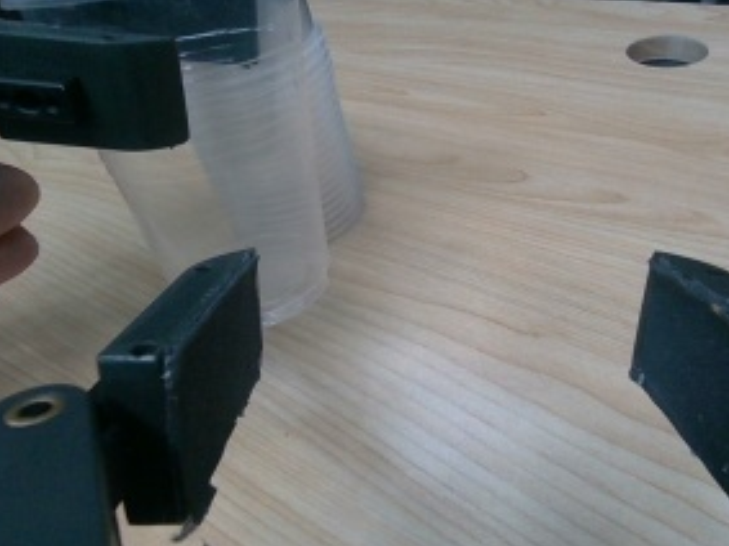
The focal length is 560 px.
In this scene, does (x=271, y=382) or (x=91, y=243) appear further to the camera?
(x=91, y=243)

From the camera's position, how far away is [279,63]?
0.558ft

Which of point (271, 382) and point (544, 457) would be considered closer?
point (544, 457)

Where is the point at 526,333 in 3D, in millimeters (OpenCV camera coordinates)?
(63, 23, 215)

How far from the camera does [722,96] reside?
12.08 inches

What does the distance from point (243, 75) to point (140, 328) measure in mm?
112

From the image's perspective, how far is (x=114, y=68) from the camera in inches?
4.39

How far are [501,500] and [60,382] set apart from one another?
0.18 metres

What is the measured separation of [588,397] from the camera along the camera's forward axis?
0.625 feet

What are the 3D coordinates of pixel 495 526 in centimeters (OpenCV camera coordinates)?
(4.0, 7.6, 16.7)

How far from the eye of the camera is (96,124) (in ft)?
0.39

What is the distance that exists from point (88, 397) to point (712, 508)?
0.17 metres

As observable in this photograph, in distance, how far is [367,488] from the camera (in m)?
0.18

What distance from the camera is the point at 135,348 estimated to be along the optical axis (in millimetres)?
69

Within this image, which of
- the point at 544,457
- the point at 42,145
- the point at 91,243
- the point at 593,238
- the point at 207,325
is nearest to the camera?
the point at 207,325

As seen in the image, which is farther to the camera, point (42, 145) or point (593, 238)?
point (42, 145)

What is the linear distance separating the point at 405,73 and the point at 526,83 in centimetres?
9.0

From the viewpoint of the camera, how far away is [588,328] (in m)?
0.21

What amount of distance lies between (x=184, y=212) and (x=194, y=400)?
11.6 centimetres

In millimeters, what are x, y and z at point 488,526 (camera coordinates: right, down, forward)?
(37, 76, 167)

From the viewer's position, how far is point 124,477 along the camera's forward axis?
0.233 feet

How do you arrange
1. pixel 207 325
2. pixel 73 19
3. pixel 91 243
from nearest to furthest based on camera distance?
pixel 207 325 → pixel 73 19 → pixel 91 243

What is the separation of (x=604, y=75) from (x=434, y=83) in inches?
4.39
